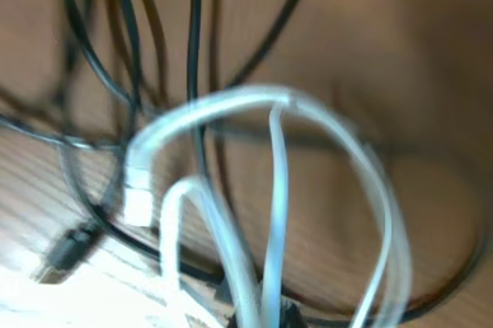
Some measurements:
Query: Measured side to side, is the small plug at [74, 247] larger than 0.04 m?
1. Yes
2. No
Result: 2.
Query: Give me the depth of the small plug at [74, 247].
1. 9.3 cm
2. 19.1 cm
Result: 2.
